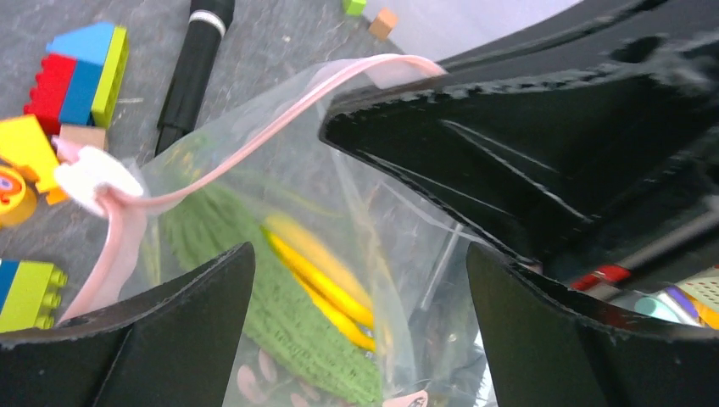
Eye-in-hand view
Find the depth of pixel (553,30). about 9.7cm
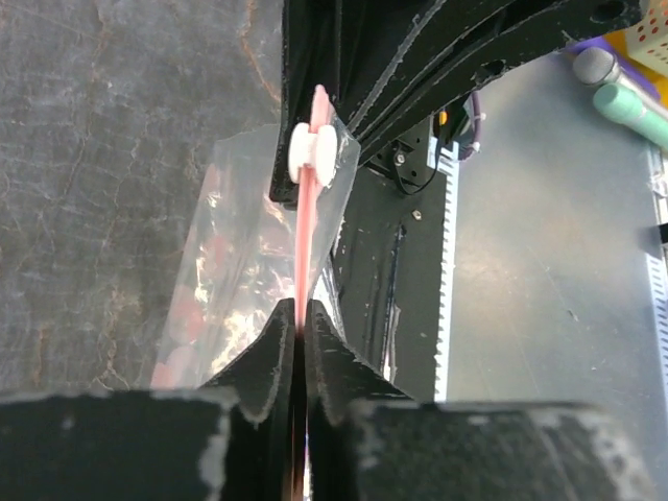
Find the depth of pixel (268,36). about 40.3cm
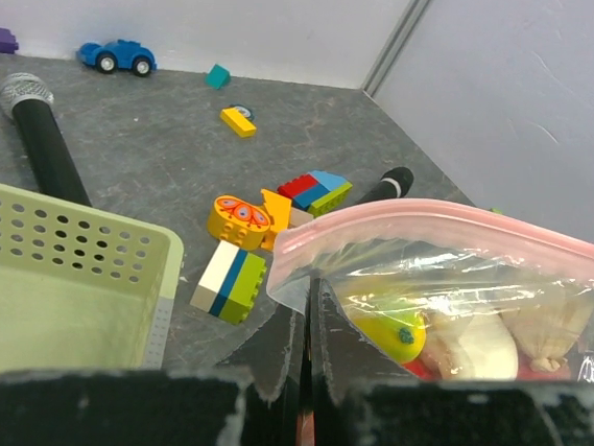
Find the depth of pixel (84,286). about 38.2cm
